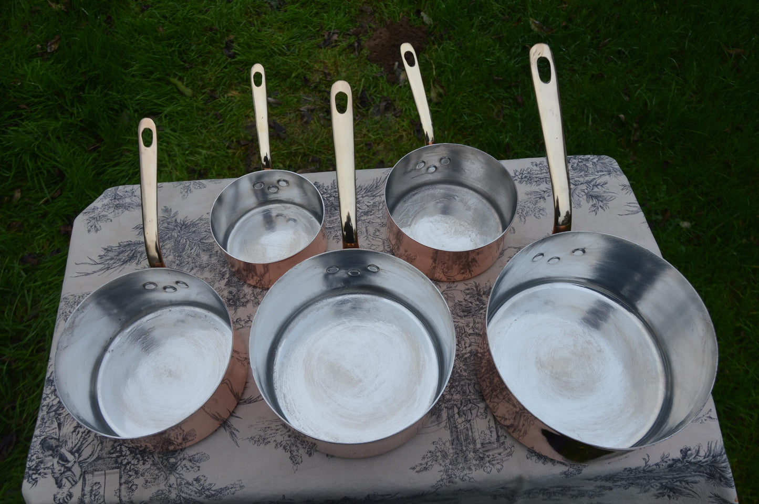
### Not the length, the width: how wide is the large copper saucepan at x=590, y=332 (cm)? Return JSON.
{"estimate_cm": 20.6}

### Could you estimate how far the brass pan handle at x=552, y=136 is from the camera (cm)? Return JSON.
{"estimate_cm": 46.6}

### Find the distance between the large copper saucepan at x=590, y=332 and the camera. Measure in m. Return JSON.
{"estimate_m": 0.491}

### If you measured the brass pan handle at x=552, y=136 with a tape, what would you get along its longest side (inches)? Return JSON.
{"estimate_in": 6.6}

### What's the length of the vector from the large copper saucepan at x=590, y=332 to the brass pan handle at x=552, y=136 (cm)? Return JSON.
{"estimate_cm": 18.7}

